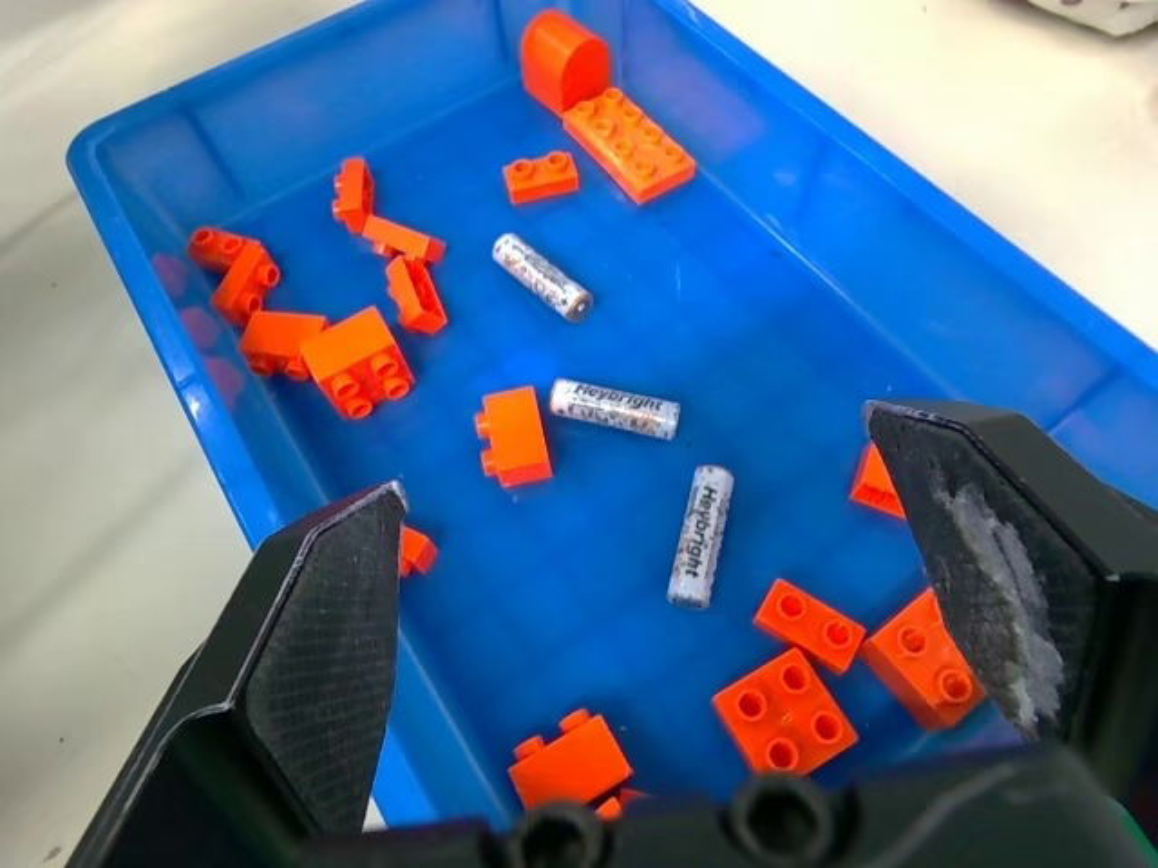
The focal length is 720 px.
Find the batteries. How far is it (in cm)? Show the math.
Pixel: (699, 536)
Opposite edges: (687, 605), (715, 465)
Span in pixels = √((715 − 687)² + (605 − 465)²) = 143 px
Real span ≈ 4.5 cm
Distance from the camera = focal length × real span ÷ span in pixels = 720 × 4.5 ÷ 143 = 22.7 cm
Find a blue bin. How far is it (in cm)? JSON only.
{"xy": [163, 125], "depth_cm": 26.6}
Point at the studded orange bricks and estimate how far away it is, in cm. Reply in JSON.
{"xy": [353, 362], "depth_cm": 23.9}
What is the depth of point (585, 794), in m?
0.185
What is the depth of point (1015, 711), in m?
0.071
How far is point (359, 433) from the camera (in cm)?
24.7
